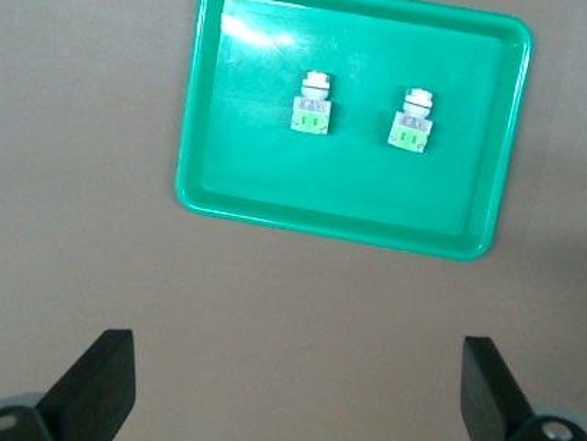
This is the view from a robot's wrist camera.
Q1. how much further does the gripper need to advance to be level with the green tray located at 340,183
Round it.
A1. approx. 0.44 m

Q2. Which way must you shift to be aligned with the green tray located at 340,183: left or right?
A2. right

